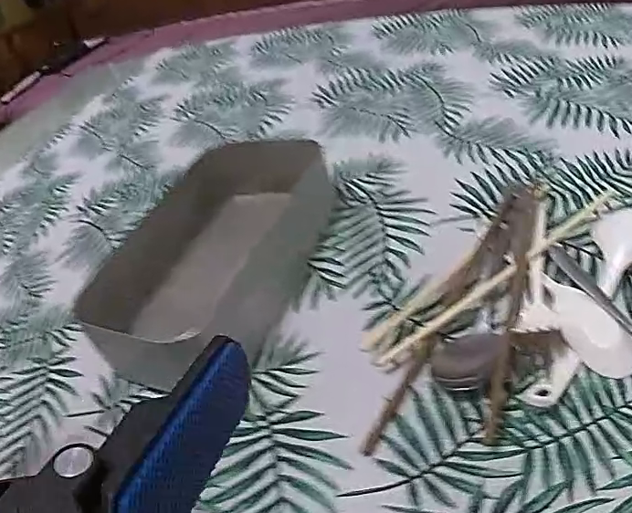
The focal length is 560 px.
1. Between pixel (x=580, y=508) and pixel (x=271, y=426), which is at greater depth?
pixel (x=271, y=426)
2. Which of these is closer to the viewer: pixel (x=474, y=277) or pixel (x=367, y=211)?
pixel (x=474, y=277)
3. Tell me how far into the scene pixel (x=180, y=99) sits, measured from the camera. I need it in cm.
about 76.5 centimeters
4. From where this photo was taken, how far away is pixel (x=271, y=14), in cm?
about 148.1 centimeters
